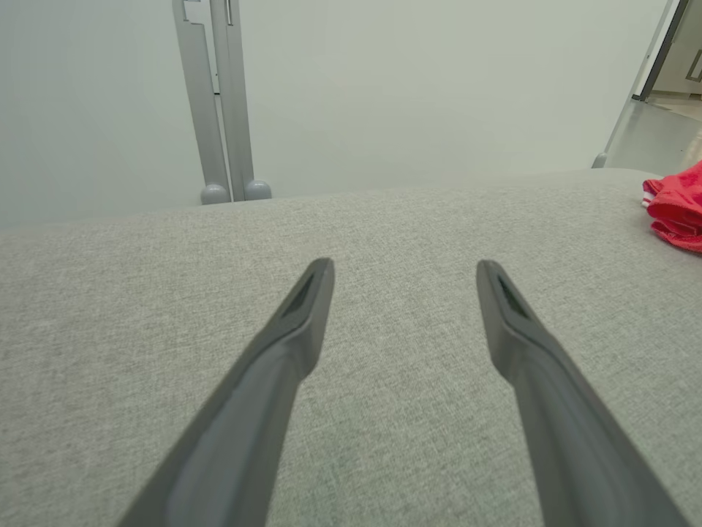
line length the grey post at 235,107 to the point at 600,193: 513 millimeters
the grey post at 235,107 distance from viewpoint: 552 millimeters
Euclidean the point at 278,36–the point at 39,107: 320 millimeters
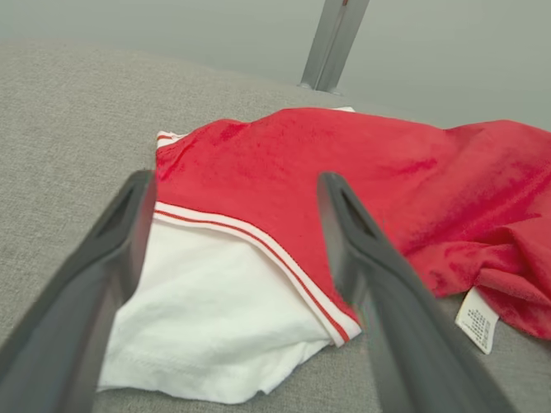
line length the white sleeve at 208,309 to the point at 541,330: 213 millimeters
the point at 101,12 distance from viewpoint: 712 millimeters
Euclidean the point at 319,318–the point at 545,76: 855 millimeters
